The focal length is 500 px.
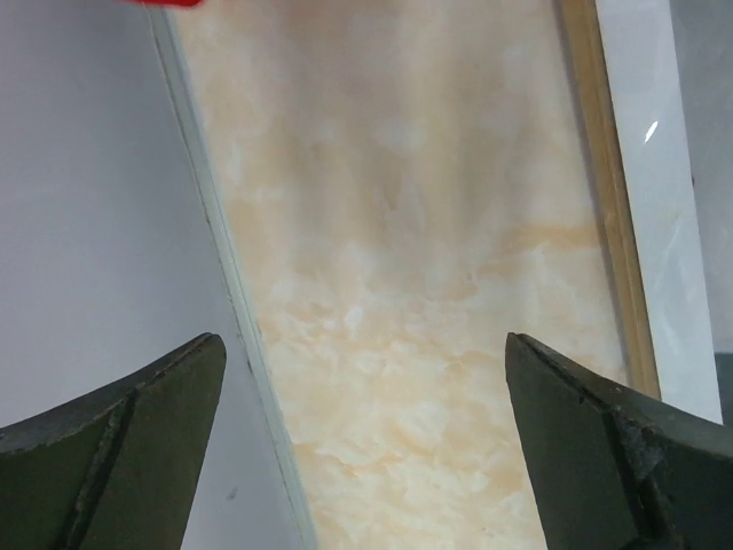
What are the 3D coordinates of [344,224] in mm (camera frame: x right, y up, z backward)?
(-9, 20, -198)

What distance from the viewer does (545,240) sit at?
0.166m

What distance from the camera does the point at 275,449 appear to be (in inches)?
11.11

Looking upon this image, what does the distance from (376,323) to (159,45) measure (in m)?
0.159

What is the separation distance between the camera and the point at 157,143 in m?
0.237

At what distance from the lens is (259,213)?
215 millimetres

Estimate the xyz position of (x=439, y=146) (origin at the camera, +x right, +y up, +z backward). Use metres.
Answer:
(0.025, 0.044, -0.169)

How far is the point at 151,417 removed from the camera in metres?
0.096

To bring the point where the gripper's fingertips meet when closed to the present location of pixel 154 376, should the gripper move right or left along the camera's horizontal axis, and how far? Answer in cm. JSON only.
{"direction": "left", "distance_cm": 4.2}

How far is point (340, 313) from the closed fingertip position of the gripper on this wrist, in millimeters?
68

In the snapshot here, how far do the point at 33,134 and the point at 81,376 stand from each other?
0.108m

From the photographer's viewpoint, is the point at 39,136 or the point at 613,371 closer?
the point at 613,371

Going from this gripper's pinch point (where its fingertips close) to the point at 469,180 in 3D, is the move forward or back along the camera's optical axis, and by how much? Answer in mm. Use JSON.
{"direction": "forward", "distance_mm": 20}

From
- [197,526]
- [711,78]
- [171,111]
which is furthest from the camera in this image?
[197,526]

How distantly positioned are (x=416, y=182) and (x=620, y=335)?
8.7 centimetres

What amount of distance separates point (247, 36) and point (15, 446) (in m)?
0.166

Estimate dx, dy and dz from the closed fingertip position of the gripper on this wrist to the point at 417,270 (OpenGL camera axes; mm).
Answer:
(21, 21, -42)

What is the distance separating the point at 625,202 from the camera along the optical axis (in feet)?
0.494

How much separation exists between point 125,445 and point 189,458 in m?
0.033

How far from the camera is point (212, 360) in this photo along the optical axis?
13.3 centimetres

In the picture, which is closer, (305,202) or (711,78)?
(711,78)

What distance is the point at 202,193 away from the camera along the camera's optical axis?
0.760ft

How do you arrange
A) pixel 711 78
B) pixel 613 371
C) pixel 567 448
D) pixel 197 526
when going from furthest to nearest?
pixel 197 526
pixel 613 371
pixel 711 78
pixel 567 448

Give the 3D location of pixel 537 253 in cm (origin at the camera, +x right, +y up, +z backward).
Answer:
(5.8, 0.7, -16.9)

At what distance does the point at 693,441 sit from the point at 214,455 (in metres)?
0.276

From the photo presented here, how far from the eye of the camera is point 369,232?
7.65 inches
